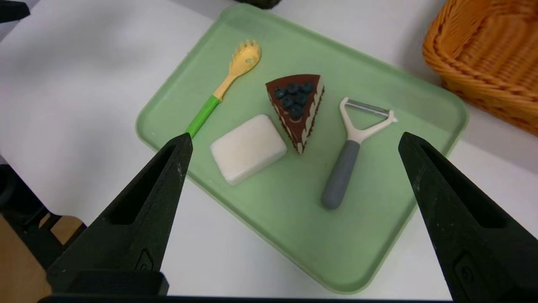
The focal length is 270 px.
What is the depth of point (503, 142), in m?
0.303
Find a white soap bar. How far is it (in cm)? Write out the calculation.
Location: (251, 146)
Edges: (218, 166), (277, 131)
Size in pixels = √((277 − 218)² + (166 − 131)²) = 69 px
True size ≈ 8.4 cm
Distance from the camera = focal length × true size / size in pixels = 270 × 8.4 / 69 = 32.9 cm
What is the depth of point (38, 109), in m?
0.474
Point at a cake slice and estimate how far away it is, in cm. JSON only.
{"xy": [296, 91], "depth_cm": 32.0}
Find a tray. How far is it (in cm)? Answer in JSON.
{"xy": [337, 242], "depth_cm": 30.7}
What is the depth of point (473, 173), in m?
0.300
